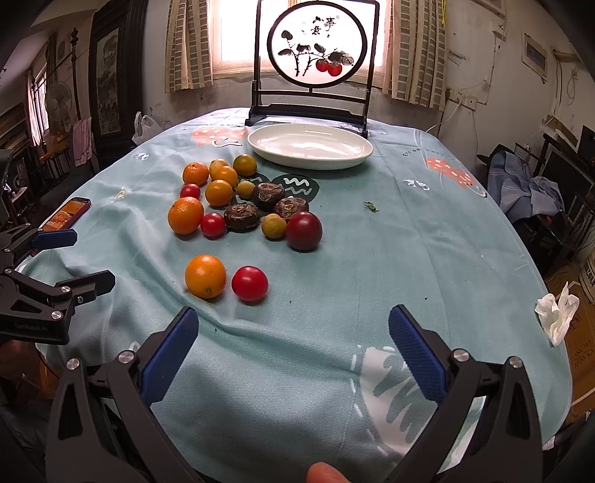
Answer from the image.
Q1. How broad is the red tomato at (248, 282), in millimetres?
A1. Something like 31 millimetres.

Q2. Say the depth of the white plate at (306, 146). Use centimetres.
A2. 47 centimetres.

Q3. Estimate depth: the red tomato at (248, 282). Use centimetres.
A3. Close to 18 centimetres.

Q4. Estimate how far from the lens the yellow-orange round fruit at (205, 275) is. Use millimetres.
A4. That's 176 millimetres.

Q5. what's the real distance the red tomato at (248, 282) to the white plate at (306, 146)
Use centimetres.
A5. They're about 38 centimetres apart.

